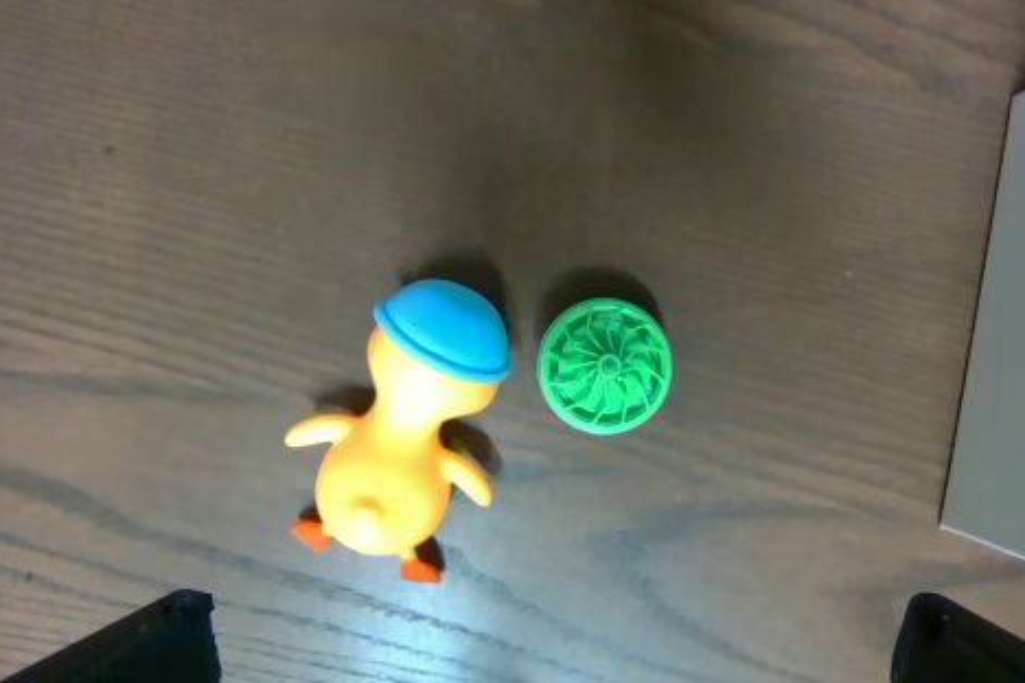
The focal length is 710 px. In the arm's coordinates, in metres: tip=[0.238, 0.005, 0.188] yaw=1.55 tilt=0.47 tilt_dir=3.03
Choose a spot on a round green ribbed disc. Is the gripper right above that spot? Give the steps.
Round green ribbed disc: pixel (607, 353)
Where the gripper would land: (520, 465)
Error right in the image ≈ 0.032 m
Error up in the image ≈ 0.046 m
Image right, in the arm's axes = (cos(yaw), sin(yaw)) = (cos(1.55), sin(1.55)) = (0.021, 1.000)
Image up, in the arm's axes = (-sin(yaw), cos(yaw)) = (-1.000, 0.021)
Move = error right × image right + error up × image up = 0.032 × (0.021, 1.000) + 0.046 × (-1.000, 0.021) = (-0.045, 0.033) m
Target = tip + move = (0.238, 0.005) + (-0.045, 0.033) = (0.193, 0.038) m
Length of the move = √((-0.045)² + 0.033²) = 0.056 m
Lined up (within 0.02 m)? 0.056 ≥ 0.02, so no
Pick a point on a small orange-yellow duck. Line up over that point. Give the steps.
Small orange-yellow duck: pixel (393, 473)
Where the gripper would land: (520, 465)
Error right in the image ≈ -0.046 m
Error up in the image ≈ 0.001 m
Image right, in the arm's axes = (cos(yaw), sin(yaw)) = (cos(1.55), sin(1.55)) = (0.021, 1.000)
Image up, in the arm's axes = (-sin(yaw), cos(yaw)) = (-1.000, 0.021)
Move = error right × image right + error up × image up = -0.046 × (0.021, 1.000) + 0.001 × (-1.000, 0.021) = (-0.002, -0.046) m
Target = tip + move = (0.238, 0.005) + (-0.002, -0.046) = (0.236, -0.041) m
Length of the move = √((-0.002)² + (-0.046)²) = 0.046 m
Lined up already (within 0.02 m)? 0.046 ≥ 0.02, so no
